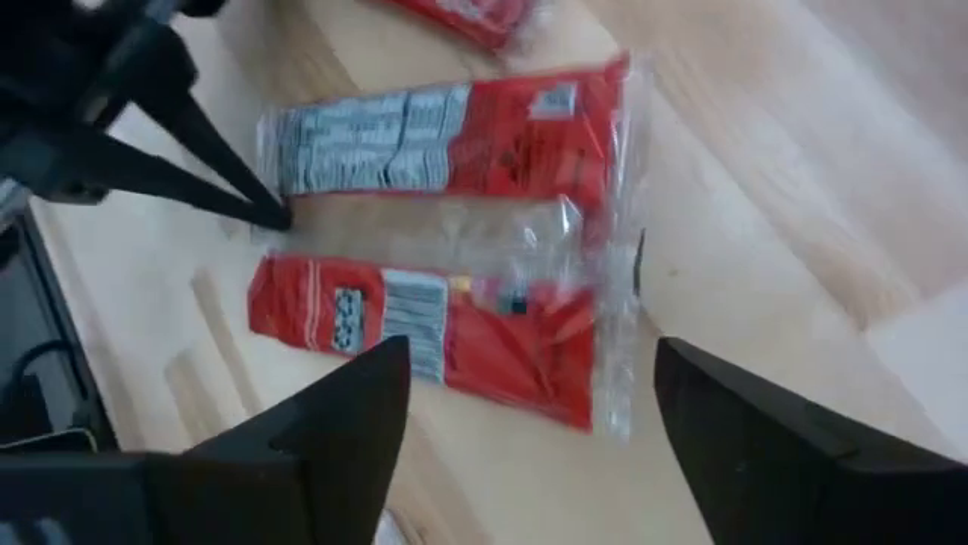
I need to move sideways to line up with the red wrapper at x=465, y=330, and the move is 0.7 inches left.
I need to move sideways to line up with the popcorn bag at x=459, y=186, and the move is 0.8 inches left.
The along-axis distance from the fingertips to the red wrapper at x=465, y=330 works out to 2.0 inches.
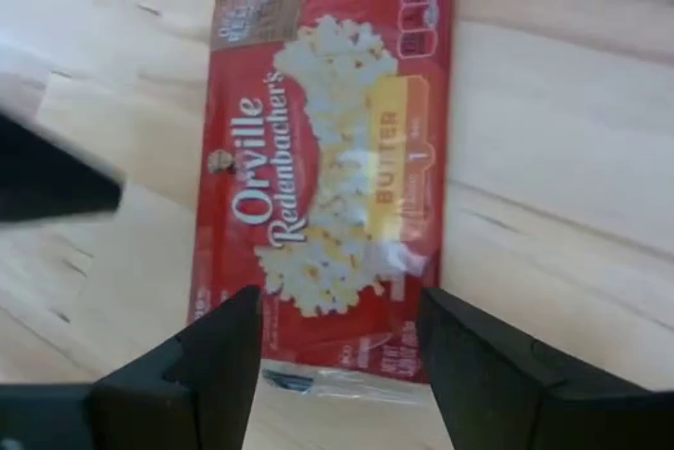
I need to move sideways to line up with the popcorn bag at x=285, y=142, and the move is 0.6 inches left.
The along-axis distance from the fingertips to the popcorn bag at x=285, y=142 works out to 2.1 inches.
